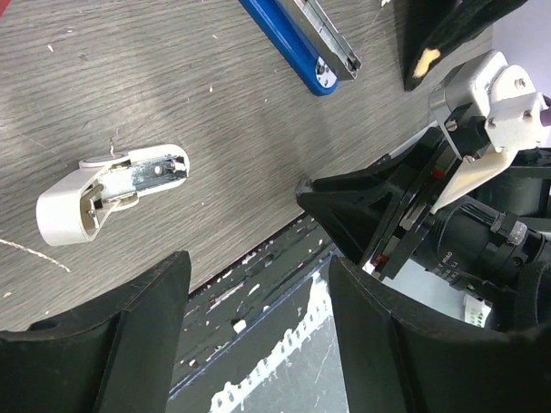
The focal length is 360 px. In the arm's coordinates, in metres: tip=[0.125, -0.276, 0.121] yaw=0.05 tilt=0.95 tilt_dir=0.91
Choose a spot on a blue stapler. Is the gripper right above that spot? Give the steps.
Blue stapler: pixel (298, 26)
Where the gripper would land: (145, 216)
Error right in the image ~ 0.109 m
Error up in the image ~ 0.129 m
Image right, in the arm's axes = (cos(yaw), sin(yaw)) = (cos(0.05), sin(0.05)) = (0.999, 0.050)
Image up, in the arm's axes = (-sin(yaw), cos(yaw)) = (-0.050, 0.999)
Move = error right * image right + error up * image up = 0.109 * (0.999, 0.050) + 0.129 * (-0.050, 0.999) = (0.102, 0.134) m
New position = tip + move = (0.125, -0.276) + (0.102, 0.134) = (0.227, -0.142) m
Length of the move = sqrt(0.102**2 + 0.134**2) = 0.168 m
Lined up (within 0.02 m)? 0.168 >= 0.02, so no
